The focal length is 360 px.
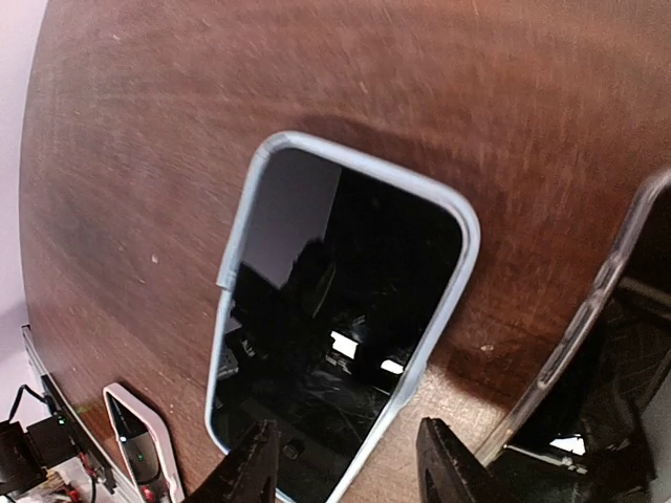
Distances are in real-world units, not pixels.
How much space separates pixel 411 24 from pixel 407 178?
0.05 m

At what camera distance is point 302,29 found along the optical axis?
0.11 metres

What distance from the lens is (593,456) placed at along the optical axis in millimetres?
77

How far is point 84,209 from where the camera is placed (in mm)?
211

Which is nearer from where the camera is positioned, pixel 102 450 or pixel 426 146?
pixel 426 146

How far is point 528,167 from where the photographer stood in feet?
0.28

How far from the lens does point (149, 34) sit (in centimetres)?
15.4

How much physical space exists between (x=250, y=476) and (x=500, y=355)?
77 mm

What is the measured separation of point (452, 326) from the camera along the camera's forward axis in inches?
4.07

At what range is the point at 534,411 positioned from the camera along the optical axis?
0.280ft

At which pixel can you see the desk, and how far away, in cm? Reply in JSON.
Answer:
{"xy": [157, 126], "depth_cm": 15.5}

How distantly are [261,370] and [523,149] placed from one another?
0.385 feet

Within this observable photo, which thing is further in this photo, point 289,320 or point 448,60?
point 289,320

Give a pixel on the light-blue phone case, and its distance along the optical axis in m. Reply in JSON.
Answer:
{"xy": [237, 225], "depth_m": 0.124}

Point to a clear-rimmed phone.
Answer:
[619, 346]

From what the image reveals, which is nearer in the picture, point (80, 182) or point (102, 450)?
point (80, 182)

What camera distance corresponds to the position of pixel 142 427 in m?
0.20

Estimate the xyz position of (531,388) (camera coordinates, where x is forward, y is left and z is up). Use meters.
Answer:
(0.089, -0.056, -0.041)

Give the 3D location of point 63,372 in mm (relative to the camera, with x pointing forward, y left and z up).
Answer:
(315, 329, -147)

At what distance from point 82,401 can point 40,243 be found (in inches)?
7.02
